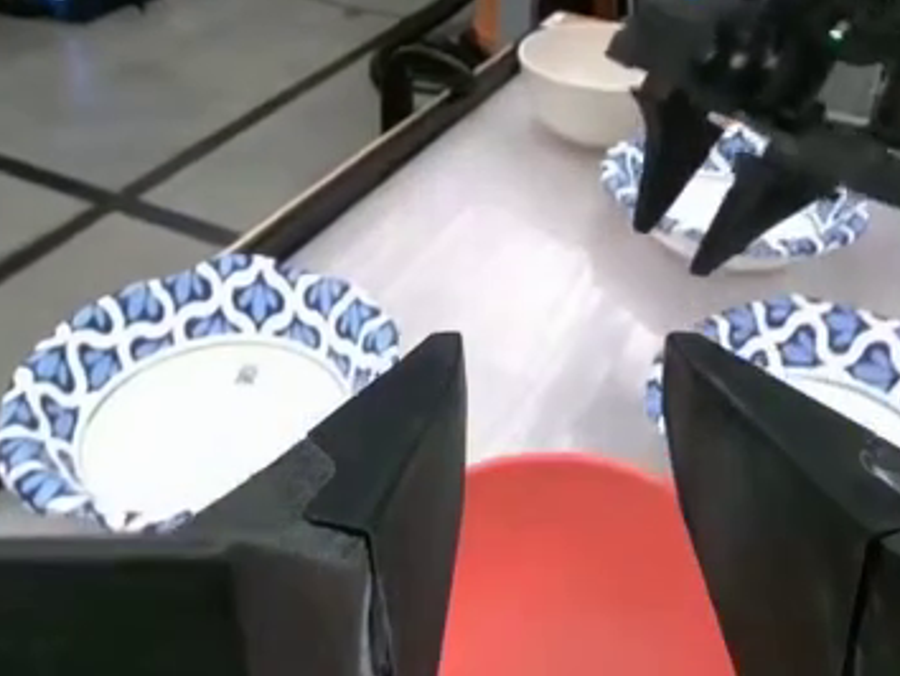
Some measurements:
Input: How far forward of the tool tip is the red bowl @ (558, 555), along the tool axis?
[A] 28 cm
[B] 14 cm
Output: B
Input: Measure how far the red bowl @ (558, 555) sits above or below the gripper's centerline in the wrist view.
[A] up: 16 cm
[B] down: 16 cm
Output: B
